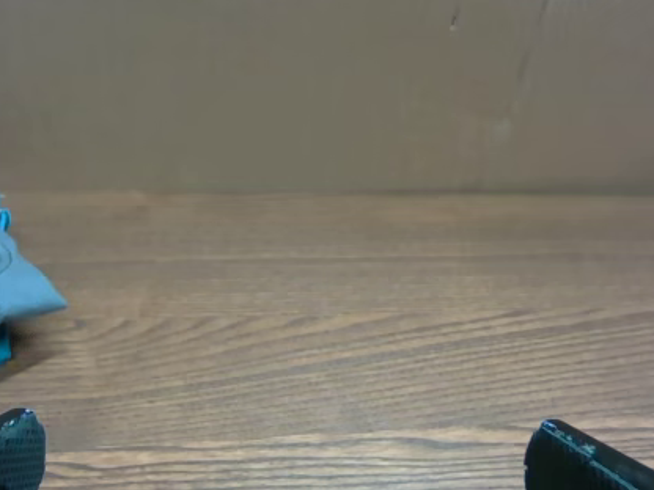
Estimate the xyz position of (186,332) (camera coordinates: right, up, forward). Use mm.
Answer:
(-106, -66, 375)

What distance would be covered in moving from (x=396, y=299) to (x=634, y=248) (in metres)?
0.312

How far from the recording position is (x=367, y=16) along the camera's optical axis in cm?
53.1

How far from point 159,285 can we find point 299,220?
185mm

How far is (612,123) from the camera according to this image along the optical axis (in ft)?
2.198

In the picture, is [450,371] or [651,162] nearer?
[450,371]

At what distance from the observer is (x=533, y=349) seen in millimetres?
405

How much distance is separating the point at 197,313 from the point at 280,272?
94 mm

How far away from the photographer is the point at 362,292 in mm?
449

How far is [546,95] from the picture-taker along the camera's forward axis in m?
0.628

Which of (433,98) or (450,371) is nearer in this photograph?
(450,371)

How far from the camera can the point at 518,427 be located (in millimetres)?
330

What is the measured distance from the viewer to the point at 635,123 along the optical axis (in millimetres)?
677

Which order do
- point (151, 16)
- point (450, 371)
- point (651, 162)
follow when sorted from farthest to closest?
point (651, 162) → point (151, 16) → point (450, 371)

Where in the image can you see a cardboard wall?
[304,69]

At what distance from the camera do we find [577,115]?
0.653 metres

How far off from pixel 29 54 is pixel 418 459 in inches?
19.85

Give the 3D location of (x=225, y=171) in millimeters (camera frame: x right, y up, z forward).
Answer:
(-121, 86, 603)
